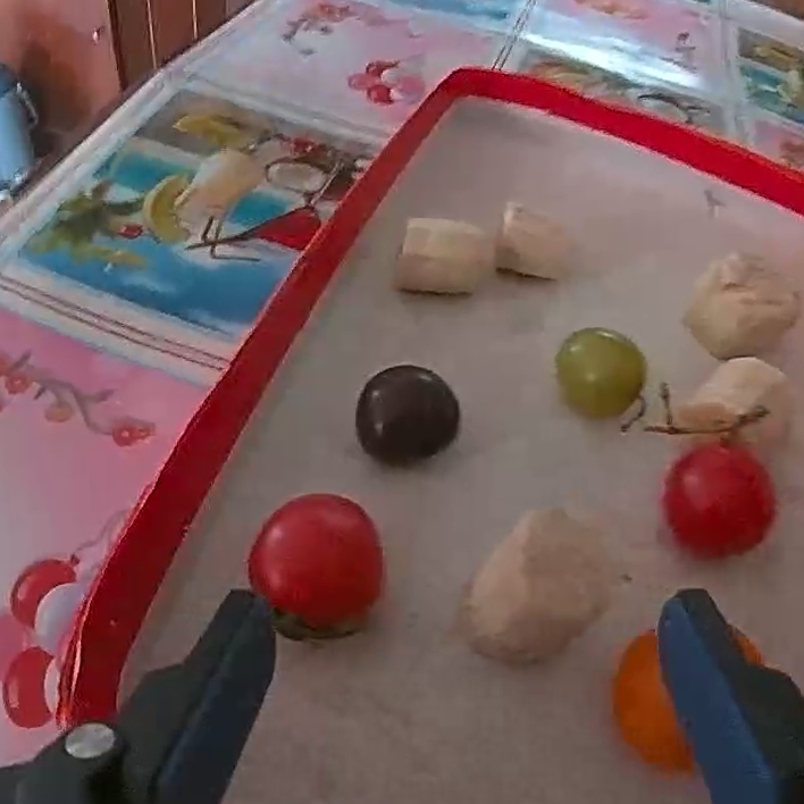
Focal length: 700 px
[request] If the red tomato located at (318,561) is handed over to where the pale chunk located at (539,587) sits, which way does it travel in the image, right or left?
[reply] right
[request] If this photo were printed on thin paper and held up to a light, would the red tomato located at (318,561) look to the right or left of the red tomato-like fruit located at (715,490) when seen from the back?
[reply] right
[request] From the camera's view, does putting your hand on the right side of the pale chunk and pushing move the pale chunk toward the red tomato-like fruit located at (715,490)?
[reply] no
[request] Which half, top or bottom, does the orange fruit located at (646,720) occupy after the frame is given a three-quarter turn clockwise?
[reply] top
